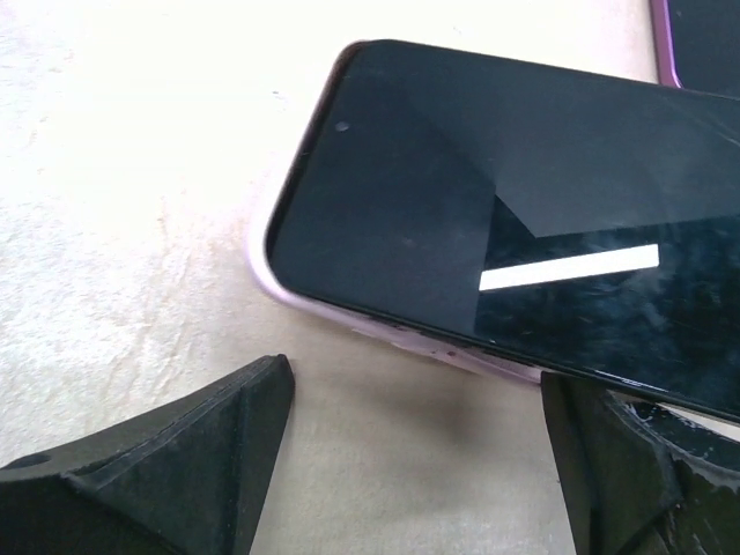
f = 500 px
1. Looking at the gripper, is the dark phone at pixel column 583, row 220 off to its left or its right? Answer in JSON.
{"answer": "right"}
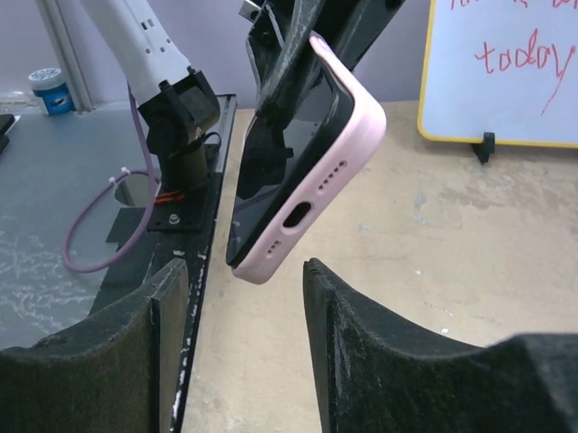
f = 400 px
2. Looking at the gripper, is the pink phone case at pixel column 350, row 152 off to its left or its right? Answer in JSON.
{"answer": "right"}
